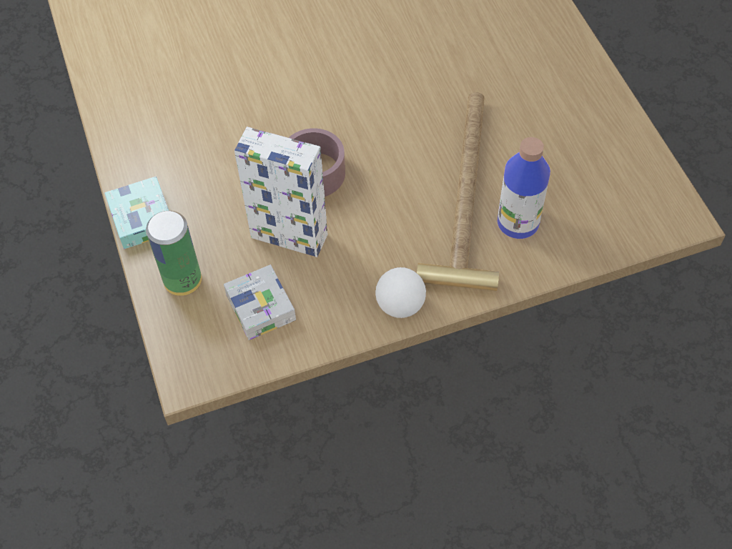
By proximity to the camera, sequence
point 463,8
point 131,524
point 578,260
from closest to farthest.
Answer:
point 578,260
point 463,8
point 131,524

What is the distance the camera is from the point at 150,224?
53.44 inches

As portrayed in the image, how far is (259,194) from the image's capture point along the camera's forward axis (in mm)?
1404

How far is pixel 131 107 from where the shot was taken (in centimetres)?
163.8

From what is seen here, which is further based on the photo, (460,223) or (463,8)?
(463,8)

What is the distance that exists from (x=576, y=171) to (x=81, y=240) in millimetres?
1341

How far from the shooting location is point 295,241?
4.828 feet

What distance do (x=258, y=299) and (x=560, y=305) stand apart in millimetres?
1113

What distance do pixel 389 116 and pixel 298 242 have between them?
0.277 meters

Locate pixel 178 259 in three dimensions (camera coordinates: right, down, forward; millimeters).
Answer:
(-242, -20, 1378)

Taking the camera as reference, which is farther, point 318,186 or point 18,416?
point 18,416

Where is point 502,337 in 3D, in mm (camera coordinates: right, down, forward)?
(299, 137, 2328)

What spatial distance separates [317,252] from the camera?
1480mm

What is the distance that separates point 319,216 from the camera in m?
1.435

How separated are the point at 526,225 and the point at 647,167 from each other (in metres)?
0.228

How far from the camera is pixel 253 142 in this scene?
134.4 centimetres

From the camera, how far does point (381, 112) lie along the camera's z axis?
1.624 m
